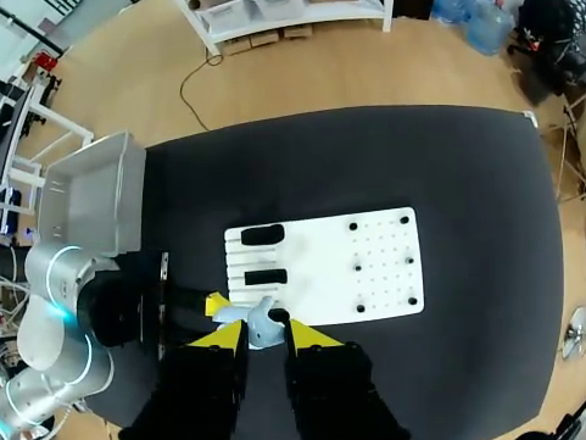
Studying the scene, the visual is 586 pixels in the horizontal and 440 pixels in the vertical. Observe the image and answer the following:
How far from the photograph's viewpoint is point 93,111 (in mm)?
1630

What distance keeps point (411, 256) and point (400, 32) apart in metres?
1.66

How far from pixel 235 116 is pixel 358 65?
0.77 metres

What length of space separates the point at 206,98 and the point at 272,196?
1.31 meters

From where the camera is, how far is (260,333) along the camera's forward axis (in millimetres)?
94

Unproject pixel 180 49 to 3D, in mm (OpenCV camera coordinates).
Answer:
(-829, -1331, 1528)

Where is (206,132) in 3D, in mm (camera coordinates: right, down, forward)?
(-162, -169, 453)

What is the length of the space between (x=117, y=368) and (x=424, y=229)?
0.67 m

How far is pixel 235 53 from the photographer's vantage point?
1.42 meters

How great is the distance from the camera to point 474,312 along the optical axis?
32.4cm

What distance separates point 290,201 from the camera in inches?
15.88

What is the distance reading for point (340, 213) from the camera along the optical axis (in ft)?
1.27

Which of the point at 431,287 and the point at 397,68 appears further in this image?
the point at 397,68

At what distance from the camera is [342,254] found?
370mm

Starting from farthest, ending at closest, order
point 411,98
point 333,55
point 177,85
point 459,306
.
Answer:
point 177,85, point 333,55, point 411,98, point 459,306

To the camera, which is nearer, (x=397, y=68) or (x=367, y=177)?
(x=367, y=177)

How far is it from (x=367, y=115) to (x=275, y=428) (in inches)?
22.37

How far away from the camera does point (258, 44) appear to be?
1374mm

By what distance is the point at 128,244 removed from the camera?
1.292 ft

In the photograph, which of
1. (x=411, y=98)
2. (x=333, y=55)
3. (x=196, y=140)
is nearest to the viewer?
(x=196, y=140)

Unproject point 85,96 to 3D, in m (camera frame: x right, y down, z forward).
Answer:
(-1.999, -1.256, 1.705)

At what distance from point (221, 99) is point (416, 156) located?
1.32m

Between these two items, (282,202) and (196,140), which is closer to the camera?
(282,202)
